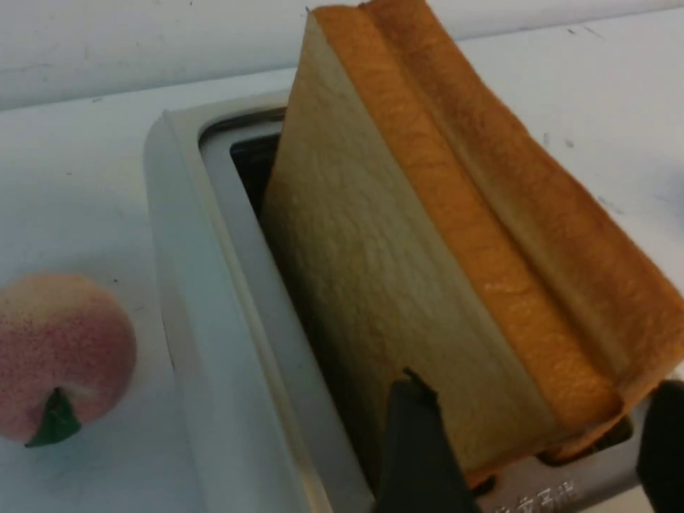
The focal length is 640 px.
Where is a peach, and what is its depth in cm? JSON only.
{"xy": [47, 353], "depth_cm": 27.6}
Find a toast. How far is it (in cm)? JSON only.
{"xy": [403, 214], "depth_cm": 13.9}
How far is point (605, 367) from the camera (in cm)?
11.5
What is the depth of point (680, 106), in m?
0.528
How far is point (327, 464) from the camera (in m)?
0.154
